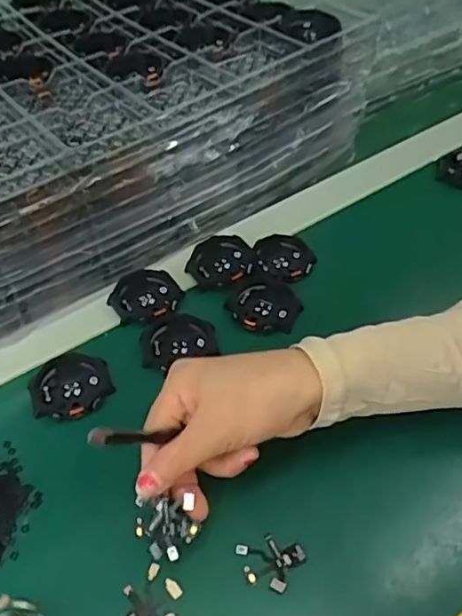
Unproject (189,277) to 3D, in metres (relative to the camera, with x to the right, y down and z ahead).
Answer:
(-0.034, -0.025, 0.459)

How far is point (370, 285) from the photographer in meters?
0.605

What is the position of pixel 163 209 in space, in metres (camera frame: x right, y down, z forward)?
(-0.053, -0.076, 0.441)

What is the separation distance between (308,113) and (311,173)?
0.073 m

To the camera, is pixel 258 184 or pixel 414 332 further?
pixel 258 184

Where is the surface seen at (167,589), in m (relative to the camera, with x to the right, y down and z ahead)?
(-0.035, 0.154, 0.303)

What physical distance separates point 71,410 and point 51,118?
21.0 centimetres

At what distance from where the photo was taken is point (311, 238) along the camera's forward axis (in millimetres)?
552

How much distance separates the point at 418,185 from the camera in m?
0.533

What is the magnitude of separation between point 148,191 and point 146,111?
2.27 inches

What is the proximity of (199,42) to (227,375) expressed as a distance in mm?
315

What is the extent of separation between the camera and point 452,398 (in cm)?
34.4

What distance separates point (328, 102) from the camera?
1.589ft

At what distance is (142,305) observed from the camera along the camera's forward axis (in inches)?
17.41

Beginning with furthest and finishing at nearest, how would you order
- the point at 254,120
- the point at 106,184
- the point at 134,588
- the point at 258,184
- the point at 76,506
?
the point at 258,184 → the point at 254,120 → the point at 106,184 → the point at 76,506 → the point at 134,588

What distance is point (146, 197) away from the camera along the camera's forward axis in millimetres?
424

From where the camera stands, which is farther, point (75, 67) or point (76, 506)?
point (75, 67)

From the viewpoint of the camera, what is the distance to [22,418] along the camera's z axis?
37.5 cm

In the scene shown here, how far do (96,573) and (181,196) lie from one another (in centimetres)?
27.4

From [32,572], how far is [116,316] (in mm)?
186

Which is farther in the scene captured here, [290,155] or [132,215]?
[290,155]

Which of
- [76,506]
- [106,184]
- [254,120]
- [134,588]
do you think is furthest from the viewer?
[254,120]

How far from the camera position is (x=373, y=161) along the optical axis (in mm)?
560
